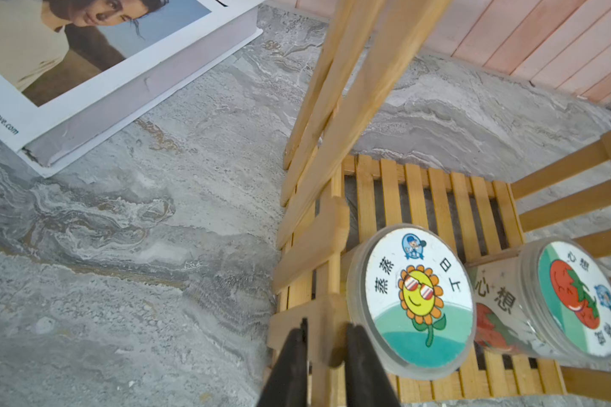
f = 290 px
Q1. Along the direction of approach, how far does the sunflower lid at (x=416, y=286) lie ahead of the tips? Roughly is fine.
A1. 7 centimeters

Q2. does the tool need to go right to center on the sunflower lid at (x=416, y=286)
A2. yes

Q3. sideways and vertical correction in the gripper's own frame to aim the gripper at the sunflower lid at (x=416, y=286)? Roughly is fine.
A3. 6 centimeters to the right; 5 centimeters down

